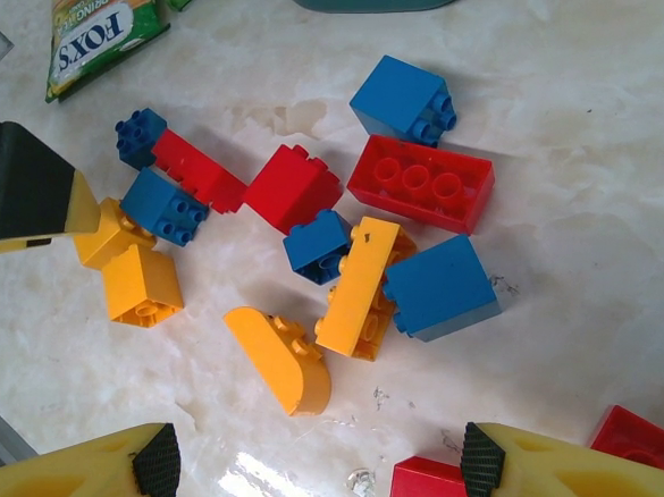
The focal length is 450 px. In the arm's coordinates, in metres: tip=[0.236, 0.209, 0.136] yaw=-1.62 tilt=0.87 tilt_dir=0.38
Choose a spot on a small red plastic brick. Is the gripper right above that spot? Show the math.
Small red plastic brick: at (428, 496)
Going straight down, the gripper lands at: (443, 432)
Offset right in the image ≈ -0.001 m
Offset up in the image ≈ -0.022 m
Image right, in the arm's axes = (cos(yaw), sin(yaw)) = (cos(-1.62), sin(-1.62)) = (-0.049, -0.999)
Image up, in the arm's axes = (-sin(yaw), cos(yaw)) = (0.999, -0.049)
Move = offset right × image right + offset up × image up = -0.001 × (-0.049, -0.999) + (-0.022) × (0.999, -0.049) = (-0.022, 0.002) m
Target = tip + move = (0.236, 0.209) + (-0.022, 0.002) = (0.214, 0.211) m
Length of the move = √((-0.022)² + 0.002²) = 0.022 m
Lined up (within 0.02 m)? 0.022 ≥ 0.02, so no
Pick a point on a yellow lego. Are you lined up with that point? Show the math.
Yellow lego: at (290, 363)
Going straight down, the gripper lands at: (443, 432)
Offset right in the image ≈ -0.061 m
Offset up in the image ≈ 0.031 m
Image right, in the arm's axes = (cos(yaw), sin(yaw)) = (cos(-1.62), sin(-1.62)) = (-0.049, -0.999)
Image up, in the arm's axes = (-sin(yaw), cos(yaw)) = (0.999, -0.049)
Move = offset right × image right + offset up × image up = -0.061 × (-0.049, -0.999) + 0.031 × (0.999, -0.049) = (0.034, 0.059) m
Target = tip + move = (0.236, 0.209) + (0.034, 0.059) = (0.270, 0.268) m
Length of the move = √(0.034² + 0.059²) = 0.068 m
Lined up (within 0.02 m)? 0.068 ≥ 0.02, so no
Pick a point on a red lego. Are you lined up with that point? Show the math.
Red lego: at (438, 187)
Going straight down, the gripper lands at: (443, 432)
Offset right in the image ≈ 0.013 m
Offset up in the image ≈ 0.110 m
Image right, in the arm's axes = (cos(yaw), sin(yaw)) = (cos(-1.62), sin(-1.62)) = (-0.049, -0.999)
Image up, in the arm's axes = (-sin(yaw), cos(yaw)) = (0.999, -0.049)
Move = offset right × image right + offset up × image up = 0.013 × (-0.049, -0.999) + 0.110 × (0.999, -0.049) = (0.109, -0.018) m
Target = tip + move = (0.236, 0.209) + (0.109, -0.018) = (0.345, 0.191) m
Length of the move = √(0.109² + (-0.018)²) = 0.110 m
Lined up (within 0.02 m)? 0.110 ≥ 0.02, so no
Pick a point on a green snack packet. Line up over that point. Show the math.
Green snack packet: at (95, 33)
Going straight down, the gripper lands at: (443, 432)
Offset right in the image ≈ -0.253 m
Offset up in the image ≈ 0.316 m
Image right, in the arm's axes = (cos(yaw), sin(yaw)) = (cos(-1.62), sin(-1.62)) = (-0.049, -0.999)
Image up, in the arm's axes = (-sin(yaw), cos(yaw)) = (0.999, -0.049)
Move = offset right × image right + offset up × image up = -0.253 × (-0.049, -0.999) + 0.316 × (0.999, -0.049) = (0.328, 0.237) m
Target = tip + move = (0.236, 0.209) + (0.328, 0.237) = (0.564, 0.446) m
Length of the move = √(0.328² + 0.237²) = 0.405 m
Lined up before the move (within 0.02 m)? 0.405 ≥ 0.02, so no
